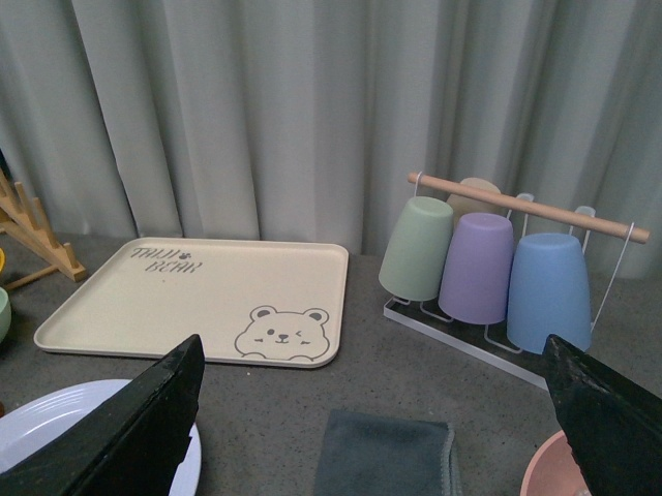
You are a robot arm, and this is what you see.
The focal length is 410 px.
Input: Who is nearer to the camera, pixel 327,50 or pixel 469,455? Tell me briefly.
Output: Between pixel 327,50 and pixel 469,455, the lens is nearest to pixel 469,455.
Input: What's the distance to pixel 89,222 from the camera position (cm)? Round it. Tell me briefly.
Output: From the viewpoint of this photo, pixel 89,222 is 74 cm away.
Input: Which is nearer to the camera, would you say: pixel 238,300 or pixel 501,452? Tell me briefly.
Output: Between pixel 501,452 and pixel 238,300, the nearer to the camera turns out to be pixel 501,452.
